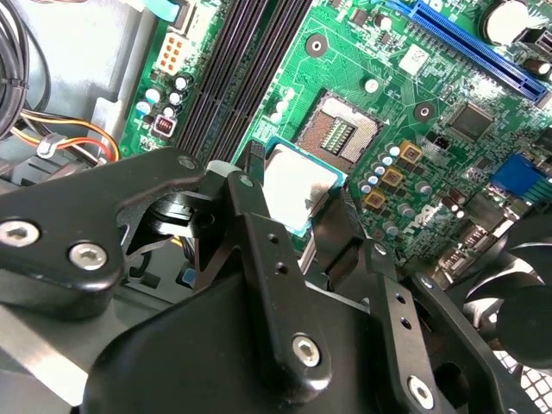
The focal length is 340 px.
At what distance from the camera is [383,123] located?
0.662 ft

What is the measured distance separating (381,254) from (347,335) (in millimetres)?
46

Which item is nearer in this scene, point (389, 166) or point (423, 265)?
point (389, 166)

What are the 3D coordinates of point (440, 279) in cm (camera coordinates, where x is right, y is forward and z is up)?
(12.3, 25.1, -5.5)

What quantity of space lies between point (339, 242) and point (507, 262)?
117mm

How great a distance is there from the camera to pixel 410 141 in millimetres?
210

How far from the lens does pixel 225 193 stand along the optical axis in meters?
0.108

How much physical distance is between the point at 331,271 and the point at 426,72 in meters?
0.133

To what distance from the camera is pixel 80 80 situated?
0.686 ft

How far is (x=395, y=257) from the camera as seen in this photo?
254 millimetres

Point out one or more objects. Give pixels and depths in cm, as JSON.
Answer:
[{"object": "open socket", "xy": [338, 132], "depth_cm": 20.8}]

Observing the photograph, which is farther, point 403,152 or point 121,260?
point 403,152

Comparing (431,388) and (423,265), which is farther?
(423,265)

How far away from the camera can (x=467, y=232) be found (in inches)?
9.37

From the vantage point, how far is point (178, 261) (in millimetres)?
272

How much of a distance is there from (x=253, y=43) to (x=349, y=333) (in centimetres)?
15.8

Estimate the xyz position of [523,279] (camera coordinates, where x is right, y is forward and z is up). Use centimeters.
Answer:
(12.8, 17.4, -3.8)

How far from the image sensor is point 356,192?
227 mm
